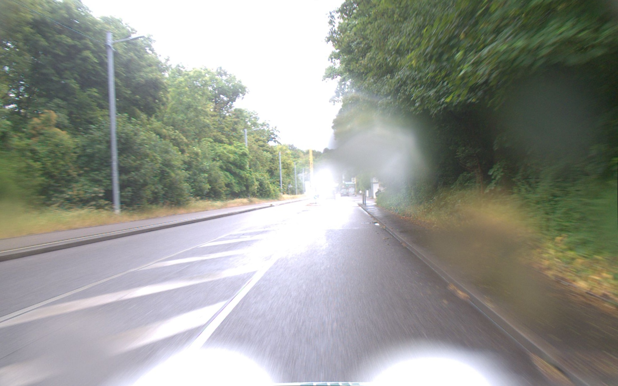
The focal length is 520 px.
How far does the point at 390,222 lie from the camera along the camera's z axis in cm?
2293

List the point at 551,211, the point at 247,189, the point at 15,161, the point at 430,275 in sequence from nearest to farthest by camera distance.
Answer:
the point at 430,275
the point at 551,211
the point at 15,161
the point at 247,189

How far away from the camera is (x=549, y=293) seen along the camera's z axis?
7.08 metres

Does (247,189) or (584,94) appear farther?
(247,189)

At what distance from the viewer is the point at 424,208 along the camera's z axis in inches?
931

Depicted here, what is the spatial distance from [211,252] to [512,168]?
10460 mm

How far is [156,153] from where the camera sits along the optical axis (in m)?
32.7

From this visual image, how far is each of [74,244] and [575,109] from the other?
12.6 meters

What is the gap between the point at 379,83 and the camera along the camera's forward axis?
21.2 m

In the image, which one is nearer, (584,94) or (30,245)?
(584,94)

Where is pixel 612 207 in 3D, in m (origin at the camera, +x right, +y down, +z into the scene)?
(4.60, 0.26, 8.01)

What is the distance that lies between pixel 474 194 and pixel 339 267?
8886 millimetres

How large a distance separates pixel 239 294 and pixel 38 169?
60.3ft

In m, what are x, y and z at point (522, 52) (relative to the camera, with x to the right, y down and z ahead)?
(2.90, -1.83, 7.23)

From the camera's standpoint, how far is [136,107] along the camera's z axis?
33954mm

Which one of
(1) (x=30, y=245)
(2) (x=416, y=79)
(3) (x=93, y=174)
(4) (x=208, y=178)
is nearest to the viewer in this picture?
(1) (x=30, y=245)

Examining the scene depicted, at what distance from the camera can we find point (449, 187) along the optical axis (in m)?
24.7

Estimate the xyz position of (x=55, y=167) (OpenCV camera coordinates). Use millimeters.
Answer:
(-11747, -960, 23653)

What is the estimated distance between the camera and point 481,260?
10214 mm

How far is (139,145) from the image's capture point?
89.4 ft

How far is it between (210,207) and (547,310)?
3678 cm

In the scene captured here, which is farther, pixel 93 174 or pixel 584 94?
pixel 93 174

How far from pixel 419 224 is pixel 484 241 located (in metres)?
8.29
